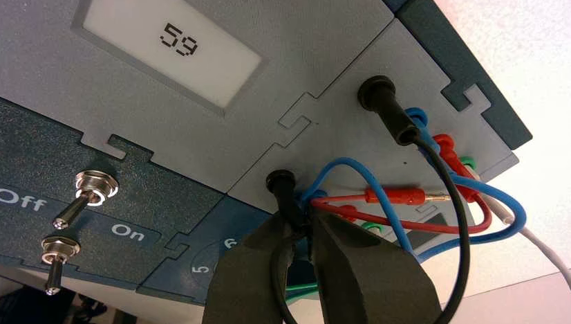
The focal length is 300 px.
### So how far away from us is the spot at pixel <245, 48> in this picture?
9.7 centimetres

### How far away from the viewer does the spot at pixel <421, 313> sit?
7.0 centimetres

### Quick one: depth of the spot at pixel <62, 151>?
11.3 centimetres

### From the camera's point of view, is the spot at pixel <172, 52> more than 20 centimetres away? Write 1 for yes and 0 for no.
0

